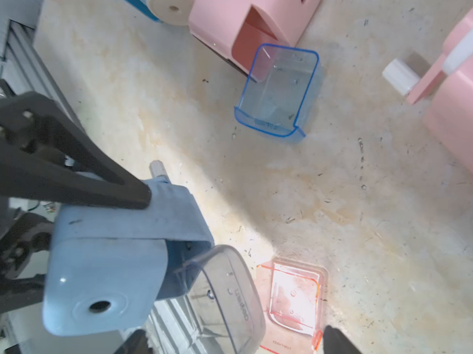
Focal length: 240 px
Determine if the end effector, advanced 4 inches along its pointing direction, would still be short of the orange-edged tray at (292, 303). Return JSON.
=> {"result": false}
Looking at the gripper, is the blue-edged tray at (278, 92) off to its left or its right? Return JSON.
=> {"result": "right"}
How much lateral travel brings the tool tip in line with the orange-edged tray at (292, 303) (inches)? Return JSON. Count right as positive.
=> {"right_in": 1.8}
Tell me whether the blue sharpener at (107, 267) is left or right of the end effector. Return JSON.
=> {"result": "left"}
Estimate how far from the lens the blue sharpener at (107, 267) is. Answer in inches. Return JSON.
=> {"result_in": 3.9}
